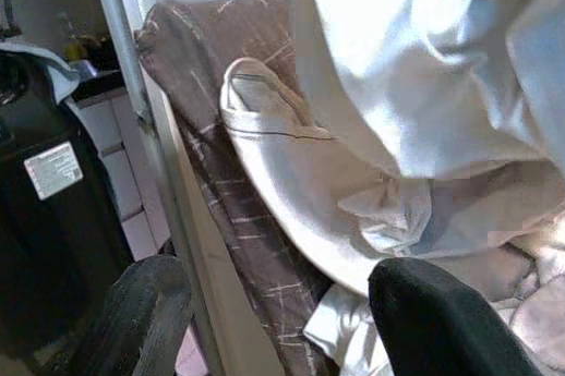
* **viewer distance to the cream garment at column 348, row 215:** 32.0cm
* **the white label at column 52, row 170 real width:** 5.6cm
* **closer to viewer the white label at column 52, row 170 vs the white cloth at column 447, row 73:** The white cloth
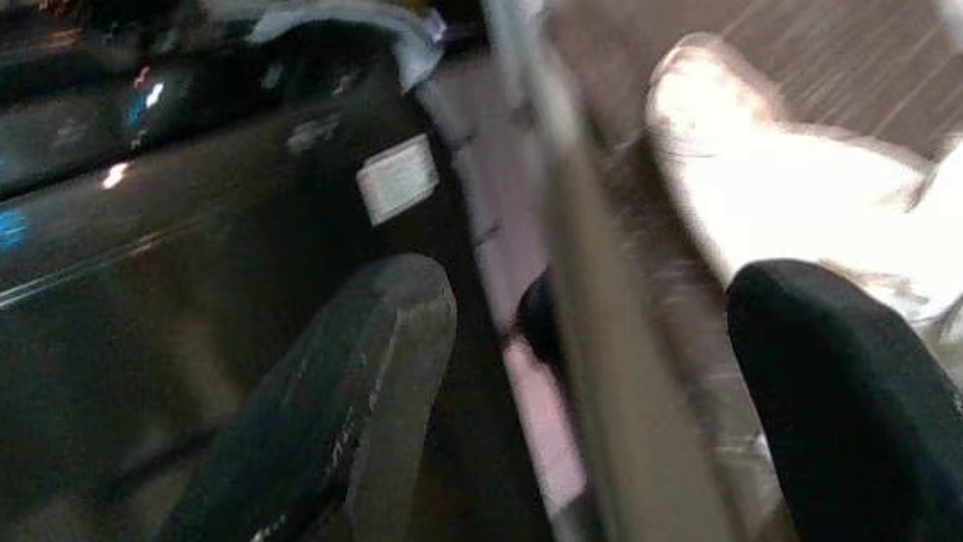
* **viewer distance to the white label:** 55.1cm
